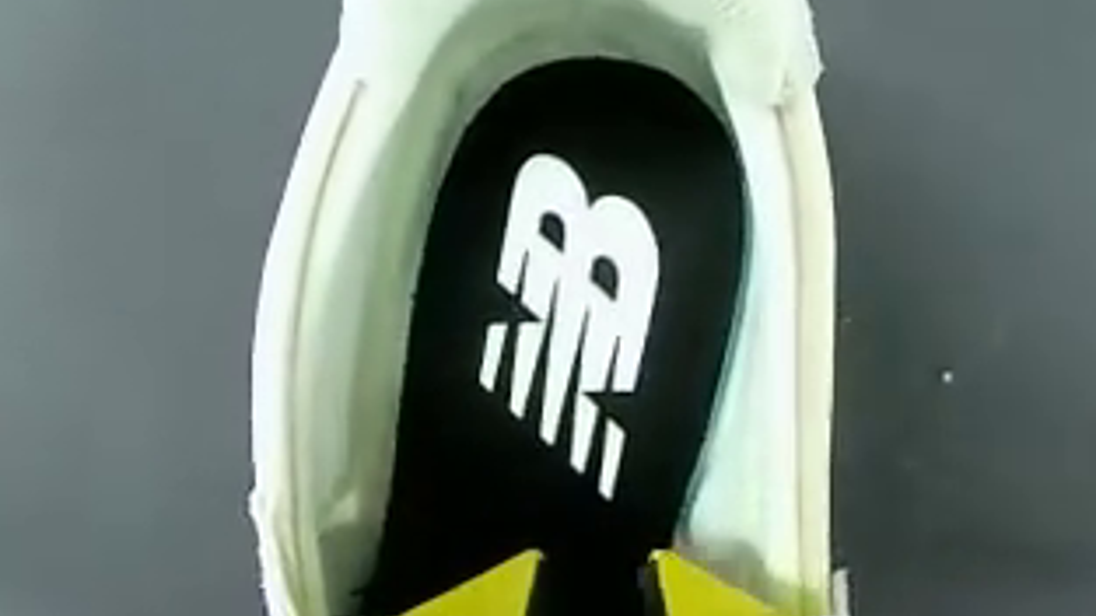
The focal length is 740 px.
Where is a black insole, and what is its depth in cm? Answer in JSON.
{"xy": [583, 246], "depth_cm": 12.2}
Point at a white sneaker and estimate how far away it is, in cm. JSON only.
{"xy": [530, 323], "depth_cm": 12.4}
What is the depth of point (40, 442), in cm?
17.9
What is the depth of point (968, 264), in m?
0.175
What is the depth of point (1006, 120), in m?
0.172
